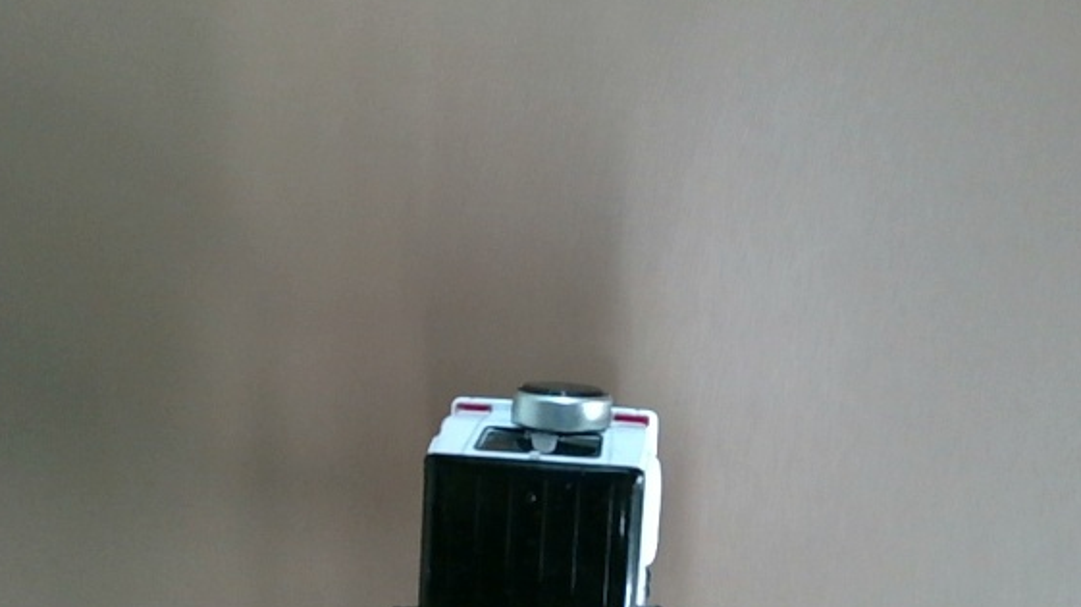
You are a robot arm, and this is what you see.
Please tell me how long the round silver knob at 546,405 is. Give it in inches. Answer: 0.8 inches
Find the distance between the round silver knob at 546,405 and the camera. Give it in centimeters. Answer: 14.3 centimeters
